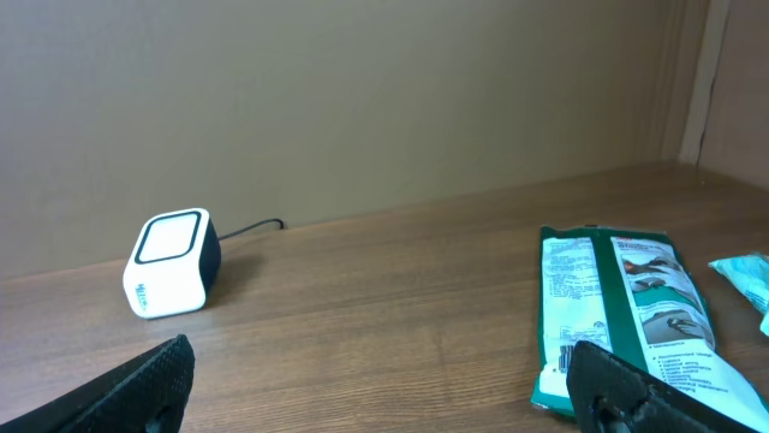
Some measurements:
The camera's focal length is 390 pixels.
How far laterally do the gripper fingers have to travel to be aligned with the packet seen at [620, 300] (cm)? 21.1 centimetres to the right.
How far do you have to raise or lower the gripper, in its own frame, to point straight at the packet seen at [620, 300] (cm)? 14.0 centimetres down.
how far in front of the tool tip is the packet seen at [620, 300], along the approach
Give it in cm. 21.1 centimetres.
